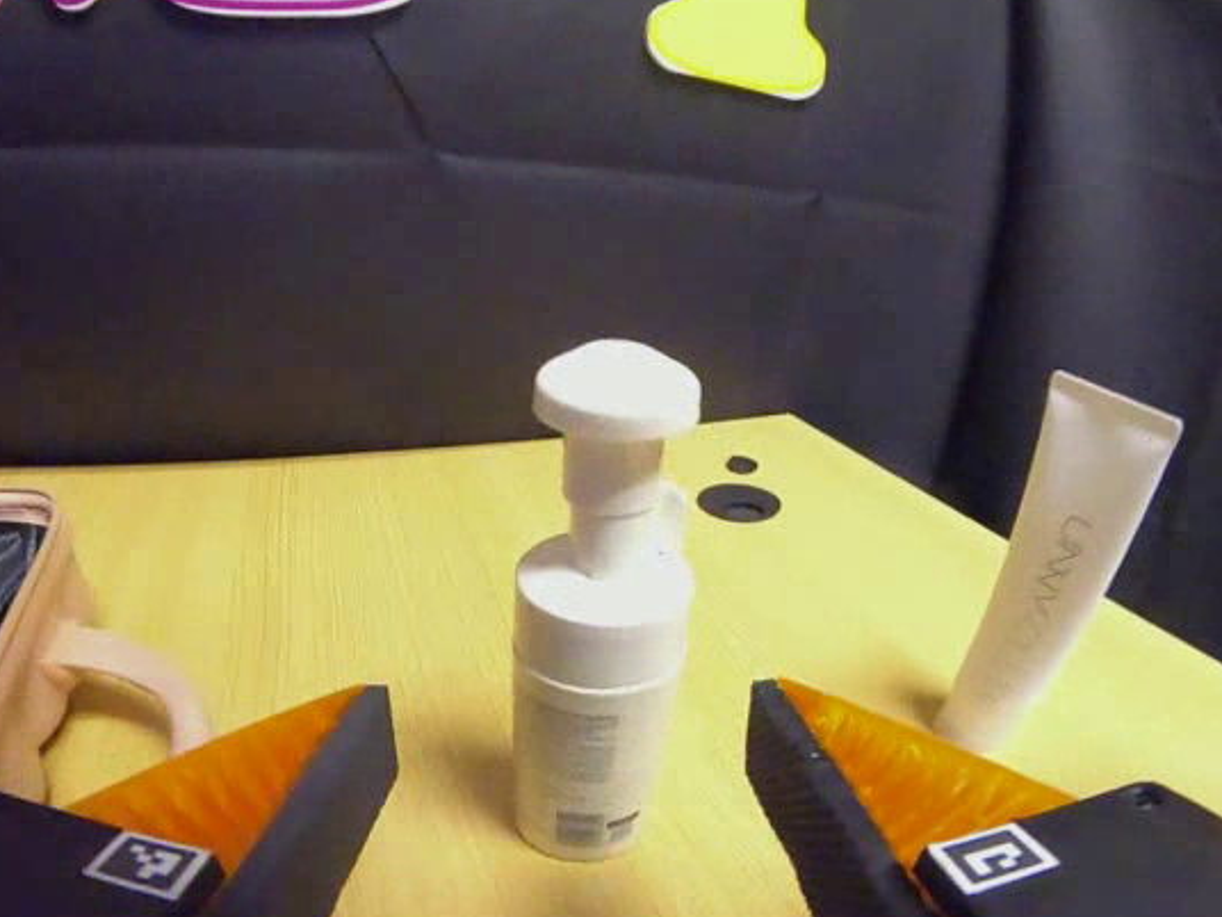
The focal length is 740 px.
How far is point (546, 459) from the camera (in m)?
0.537
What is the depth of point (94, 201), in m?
0.353
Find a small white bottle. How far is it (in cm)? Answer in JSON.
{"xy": [603, 580], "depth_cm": 15.3}
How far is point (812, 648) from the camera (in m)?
0.320
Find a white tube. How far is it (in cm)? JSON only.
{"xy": [1109, 436], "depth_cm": 18.6}
